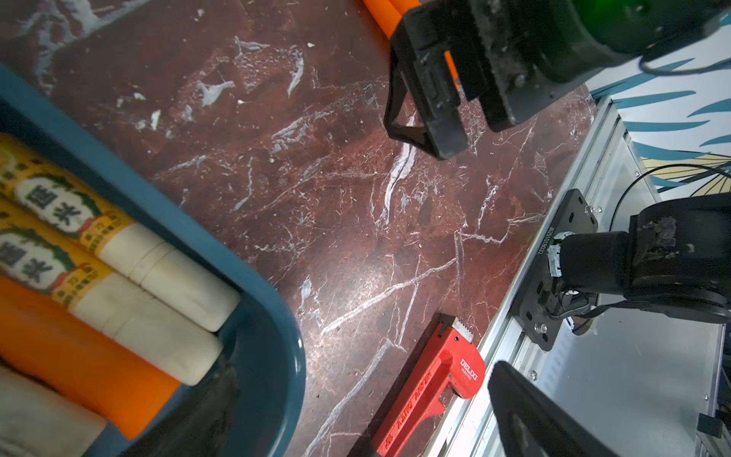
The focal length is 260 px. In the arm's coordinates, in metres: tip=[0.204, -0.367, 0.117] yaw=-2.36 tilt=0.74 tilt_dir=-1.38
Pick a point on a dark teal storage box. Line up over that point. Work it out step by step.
Dark teal storage box: at (262, 370)
Going straight down, the gripper lands at: (301, 320)
Gap right in the image ≈ -0.030 m
Gap up in the image ≈ -0.014 m
Image right, in the arm's axes = (cos(yaw), sin(yaw)) = (cos(-2.36), sin(-2.36)) = (-0.710, -0.704)
Image up, in the arm's axes = (-sin(yaw), cos(yaw)) = (0.704, -0.710)
Move = gap right * image right + gap up * image up = -0.030 * (-0.710, -0.704) + (-0.014) * (0.704, -0.710) = (0.011, 0.031) m
Goal = tip + move = (0.204, -0.367) + (0.011, 0.031) = (0.215, -0.336) m
Length of the move = sqrt(0.011^2 + 0.031^2) = 0.033 m
Lined up to begin with (within 0.02 m)? 0.033 >= 0.02, so no
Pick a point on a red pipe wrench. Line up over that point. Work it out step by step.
Red pipe wrench: at (450, 364)
Going straight down, the gripper lands at: (301, 320)
Gap right in the image ≈ 0.122 m
Gap up in the image ≈ -0.042 m
Image right, in the arm's axes = (cos(yaw), sin(yaw)) = (cos(-2.36), sin(-2.36)) = (-0.710, -0.704)
Image up, in the arm's axes = (-sin(yaw), cos(yaw)) = (0.704, -0.710)
Move = gap right * image right + gap up * image up = 0.122 * (-0.710, -0.704) + (-0.042) * (0.704, -0.710) = (-0.116, -0.056) m
Goal = tip + move = (0.204, -0.367) + (-0.116, -0.056) = (0.088, -0.423) m
Length of the move = sqrt((-0.116)^2 + (-0.056)^2) = 0.129 m
Lined up to begin with (within 0.02 m)? 0.129 >= 0.02, so no
